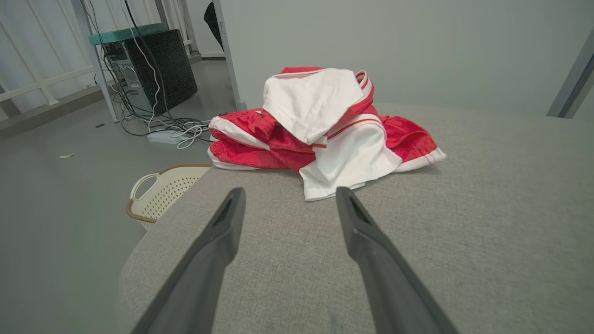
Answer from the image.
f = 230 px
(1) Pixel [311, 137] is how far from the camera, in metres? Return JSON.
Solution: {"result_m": 0.211}
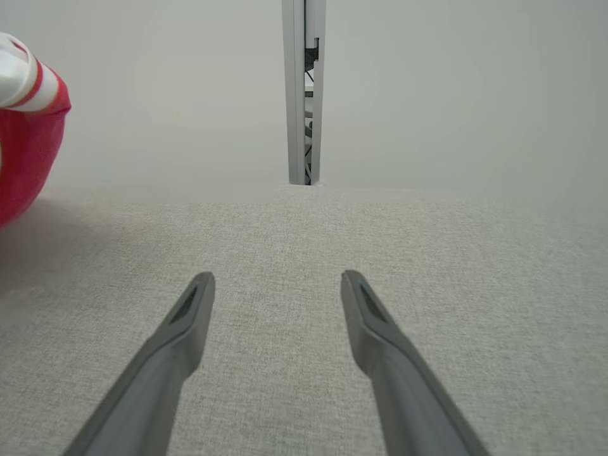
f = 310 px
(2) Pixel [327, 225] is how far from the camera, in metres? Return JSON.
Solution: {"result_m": 0.293}
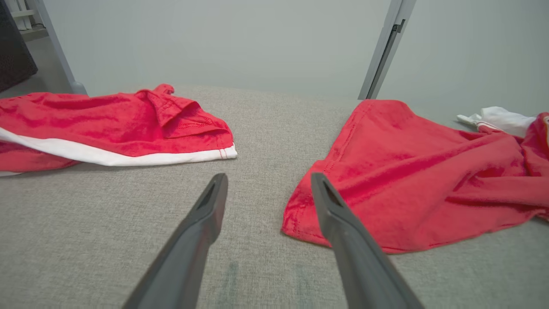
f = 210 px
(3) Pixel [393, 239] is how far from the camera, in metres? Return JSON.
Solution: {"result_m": 0.162}
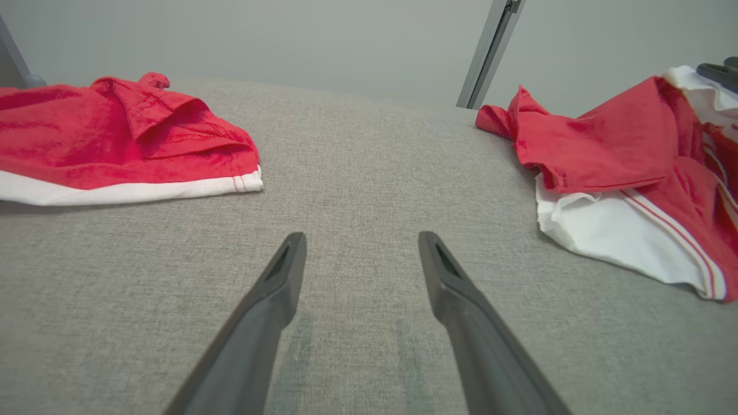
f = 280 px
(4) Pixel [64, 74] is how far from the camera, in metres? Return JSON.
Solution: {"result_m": 0.566}
